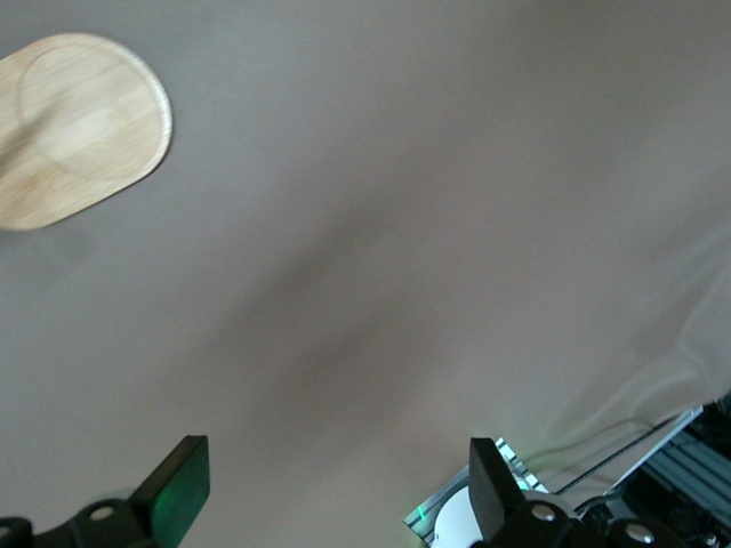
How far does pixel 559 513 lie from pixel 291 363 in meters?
0.469

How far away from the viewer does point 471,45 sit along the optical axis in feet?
1.629

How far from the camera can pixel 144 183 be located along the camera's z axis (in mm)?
451

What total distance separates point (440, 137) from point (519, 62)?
0.129 m

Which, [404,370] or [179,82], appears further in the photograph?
[404,370]

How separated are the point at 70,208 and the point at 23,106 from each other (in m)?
0.096

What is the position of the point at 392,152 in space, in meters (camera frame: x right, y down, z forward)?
(0.027, -0.145, 0.507)

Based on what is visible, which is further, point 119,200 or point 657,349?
point 657,349

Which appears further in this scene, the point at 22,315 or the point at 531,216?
the point at 531,216

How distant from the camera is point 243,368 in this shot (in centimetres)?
53.4

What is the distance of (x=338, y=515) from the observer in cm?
63.2

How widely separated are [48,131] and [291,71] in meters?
0.238

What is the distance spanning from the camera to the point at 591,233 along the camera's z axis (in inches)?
23.93

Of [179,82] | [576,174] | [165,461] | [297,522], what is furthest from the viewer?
[297,522]

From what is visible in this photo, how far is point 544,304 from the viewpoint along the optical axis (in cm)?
62.0

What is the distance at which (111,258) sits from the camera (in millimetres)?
463

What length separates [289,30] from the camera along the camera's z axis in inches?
17.57

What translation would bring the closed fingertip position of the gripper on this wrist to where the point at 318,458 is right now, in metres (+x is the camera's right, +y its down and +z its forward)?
(-0.059, 0.181, 0.432)

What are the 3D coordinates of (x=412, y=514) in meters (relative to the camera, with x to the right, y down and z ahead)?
(0.066, 0.357, 0.667)

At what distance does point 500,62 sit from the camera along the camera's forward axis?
0.510 m

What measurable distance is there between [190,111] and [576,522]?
469 millimetres

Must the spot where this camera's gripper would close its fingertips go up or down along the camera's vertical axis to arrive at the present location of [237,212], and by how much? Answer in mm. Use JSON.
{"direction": "up", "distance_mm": 134}

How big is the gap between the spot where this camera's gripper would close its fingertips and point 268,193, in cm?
37.0

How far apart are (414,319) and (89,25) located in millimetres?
458

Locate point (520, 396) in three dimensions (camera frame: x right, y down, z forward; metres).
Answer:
(0.225, 0.176, 0.656)

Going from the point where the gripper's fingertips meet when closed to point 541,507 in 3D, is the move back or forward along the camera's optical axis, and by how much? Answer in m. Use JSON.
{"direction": "back", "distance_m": 0.059}

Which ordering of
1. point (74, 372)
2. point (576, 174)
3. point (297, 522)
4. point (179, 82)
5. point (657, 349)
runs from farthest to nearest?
1. point (657, 349)
2. point (297, 522)
3. point (576, 174)
4. point (74, 372)
5. point (179, 82)
